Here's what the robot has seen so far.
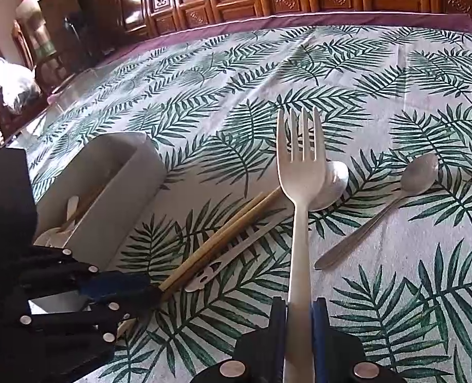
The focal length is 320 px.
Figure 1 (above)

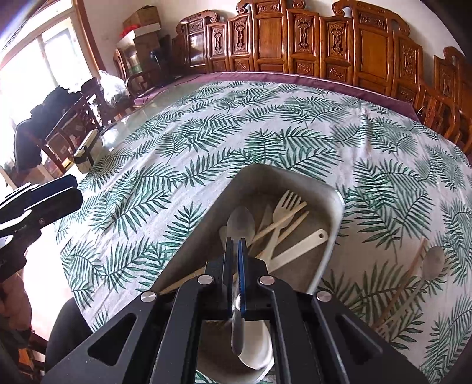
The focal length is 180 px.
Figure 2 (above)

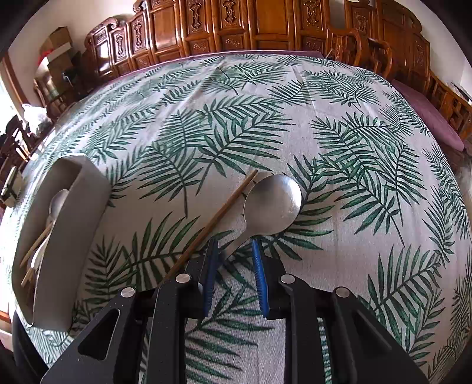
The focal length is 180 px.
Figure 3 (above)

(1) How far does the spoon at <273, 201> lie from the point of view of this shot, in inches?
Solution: 5.7 inches
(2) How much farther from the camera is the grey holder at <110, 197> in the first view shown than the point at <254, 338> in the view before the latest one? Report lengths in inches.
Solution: 6.4 inches
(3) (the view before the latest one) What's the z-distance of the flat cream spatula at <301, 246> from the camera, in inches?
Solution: 6.8 inches
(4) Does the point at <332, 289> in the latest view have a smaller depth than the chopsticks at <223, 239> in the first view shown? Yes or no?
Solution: yes
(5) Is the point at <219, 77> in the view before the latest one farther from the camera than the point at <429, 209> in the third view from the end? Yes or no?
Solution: yes
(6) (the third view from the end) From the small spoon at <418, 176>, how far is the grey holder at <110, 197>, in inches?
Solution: 11.0 inches
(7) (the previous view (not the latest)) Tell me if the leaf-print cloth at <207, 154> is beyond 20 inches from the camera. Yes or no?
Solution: no
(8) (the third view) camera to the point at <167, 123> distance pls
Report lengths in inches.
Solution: 9.4 inches
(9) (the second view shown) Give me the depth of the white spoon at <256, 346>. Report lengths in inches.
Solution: 4.8 inches
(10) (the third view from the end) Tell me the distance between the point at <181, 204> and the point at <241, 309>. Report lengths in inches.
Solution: 5.4 inches
